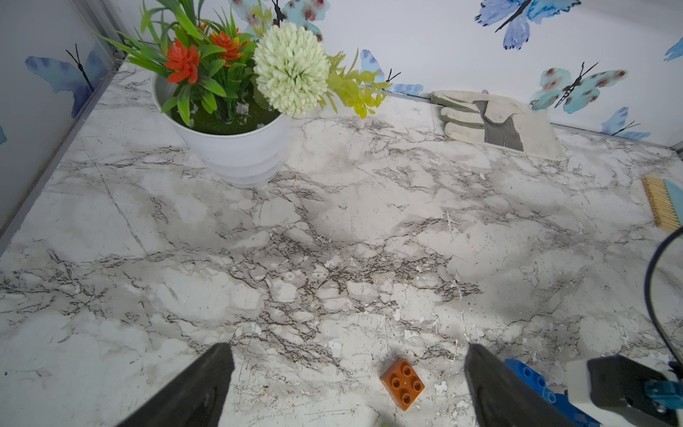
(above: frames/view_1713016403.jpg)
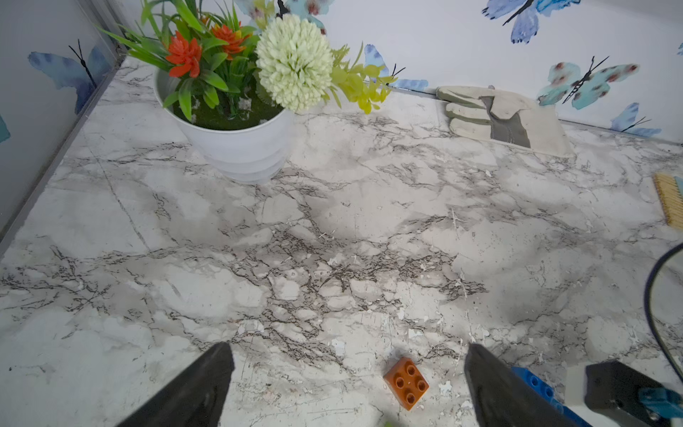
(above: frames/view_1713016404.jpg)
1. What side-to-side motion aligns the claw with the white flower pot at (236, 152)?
106 mm left
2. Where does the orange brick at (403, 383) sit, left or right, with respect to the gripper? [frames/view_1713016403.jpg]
right
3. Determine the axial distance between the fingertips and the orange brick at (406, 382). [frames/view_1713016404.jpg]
82 mm
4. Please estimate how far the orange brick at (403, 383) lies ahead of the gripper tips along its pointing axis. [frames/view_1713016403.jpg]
84 mm
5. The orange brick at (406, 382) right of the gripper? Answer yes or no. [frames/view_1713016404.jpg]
yes
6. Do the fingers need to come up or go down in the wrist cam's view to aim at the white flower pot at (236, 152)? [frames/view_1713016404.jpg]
up
